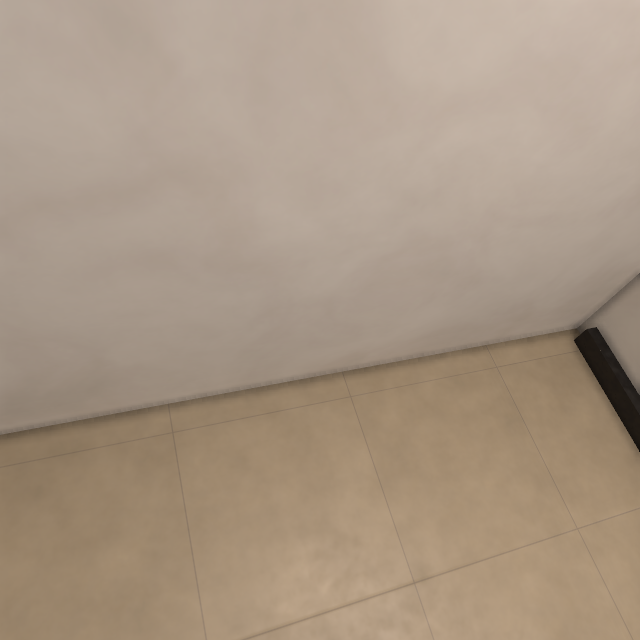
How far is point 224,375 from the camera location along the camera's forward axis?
164.6 cm

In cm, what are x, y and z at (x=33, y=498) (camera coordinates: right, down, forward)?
(-79.6, 49.6, 148.2)

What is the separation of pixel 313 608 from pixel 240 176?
1.175m

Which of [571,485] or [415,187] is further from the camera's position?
[571,485]

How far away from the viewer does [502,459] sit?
1.825 m

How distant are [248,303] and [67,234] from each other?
18.76 inches

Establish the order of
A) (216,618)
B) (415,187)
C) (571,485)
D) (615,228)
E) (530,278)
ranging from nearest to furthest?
(415,187) → (216,618) → (615,228) → (530,278) → (571,485)

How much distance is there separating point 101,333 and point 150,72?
696 mm

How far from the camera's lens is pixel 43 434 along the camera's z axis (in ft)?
5.179

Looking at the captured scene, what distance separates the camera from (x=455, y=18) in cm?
82.3

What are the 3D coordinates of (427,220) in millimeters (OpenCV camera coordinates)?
(253, -234, 1256)

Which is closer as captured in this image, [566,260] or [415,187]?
[415,187]

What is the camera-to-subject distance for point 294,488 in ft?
5.368

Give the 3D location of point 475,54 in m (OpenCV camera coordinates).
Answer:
(0.260, -0.443, 0.891)

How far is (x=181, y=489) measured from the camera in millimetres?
1571

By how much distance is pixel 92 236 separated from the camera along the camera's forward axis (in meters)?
0.993

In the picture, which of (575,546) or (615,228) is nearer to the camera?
(615,228)

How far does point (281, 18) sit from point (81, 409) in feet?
4.097

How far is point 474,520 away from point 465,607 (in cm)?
25.4

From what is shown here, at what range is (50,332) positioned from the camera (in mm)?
1206

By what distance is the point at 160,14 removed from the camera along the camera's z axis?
0.694 m

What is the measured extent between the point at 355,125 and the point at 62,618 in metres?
1.371

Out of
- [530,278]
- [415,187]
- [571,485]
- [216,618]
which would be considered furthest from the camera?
[571,485]
